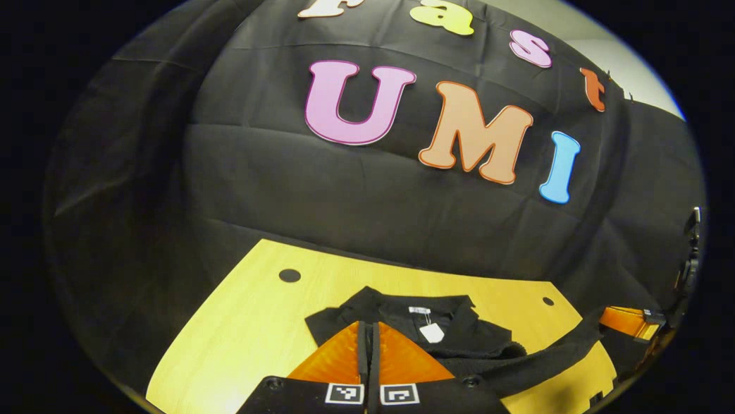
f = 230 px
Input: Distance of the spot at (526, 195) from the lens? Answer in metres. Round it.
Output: Maybe 0.62 metres.
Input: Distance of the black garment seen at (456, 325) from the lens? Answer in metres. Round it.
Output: Maybe 0.41 metres.
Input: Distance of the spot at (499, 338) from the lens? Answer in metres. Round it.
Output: Maybe 0.35 metres.
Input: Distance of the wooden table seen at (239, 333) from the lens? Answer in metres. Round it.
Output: Maybe 0.28 metres.
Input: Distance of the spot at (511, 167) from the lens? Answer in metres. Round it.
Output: Maybe 0.59 metres.
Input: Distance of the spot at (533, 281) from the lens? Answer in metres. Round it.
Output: Maybe 0.74 metres.
